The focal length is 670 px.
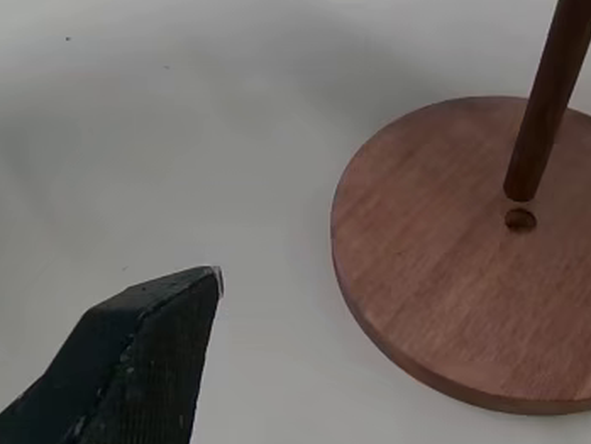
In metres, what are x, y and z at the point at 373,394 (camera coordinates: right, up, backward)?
(0.025, -0.055, -0.211)

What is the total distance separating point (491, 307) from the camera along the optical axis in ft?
0.71

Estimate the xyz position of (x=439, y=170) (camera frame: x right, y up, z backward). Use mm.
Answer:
(56, 20, -255)

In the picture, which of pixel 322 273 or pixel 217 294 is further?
pixel 322 273

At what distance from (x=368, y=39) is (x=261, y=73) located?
55 millimetres

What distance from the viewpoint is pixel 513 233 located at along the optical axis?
0.769 ft

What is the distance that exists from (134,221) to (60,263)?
0.03 meters

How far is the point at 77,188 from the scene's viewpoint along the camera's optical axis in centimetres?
26.8

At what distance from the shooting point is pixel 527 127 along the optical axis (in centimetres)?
21.0

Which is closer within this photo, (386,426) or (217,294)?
(217,294)

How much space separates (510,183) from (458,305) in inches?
2.05

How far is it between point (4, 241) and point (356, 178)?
5.08 inches

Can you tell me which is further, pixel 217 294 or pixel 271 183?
pixel 271 183

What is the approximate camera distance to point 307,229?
252mm

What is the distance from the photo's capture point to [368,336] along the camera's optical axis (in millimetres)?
222

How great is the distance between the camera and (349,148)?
277 millimetres

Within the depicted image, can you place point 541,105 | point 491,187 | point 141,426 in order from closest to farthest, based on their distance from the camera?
point 141,426 → point 541,105 → point 491,187

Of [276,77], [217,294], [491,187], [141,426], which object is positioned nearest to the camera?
[141,426]

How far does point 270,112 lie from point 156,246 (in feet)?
0.26

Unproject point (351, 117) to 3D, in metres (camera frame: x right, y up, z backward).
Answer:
(0.024, 0.045, -0.288)

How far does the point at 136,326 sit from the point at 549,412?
0.16m

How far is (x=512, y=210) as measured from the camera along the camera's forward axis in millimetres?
241

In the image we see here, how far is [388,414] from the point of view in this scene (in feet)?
0.68
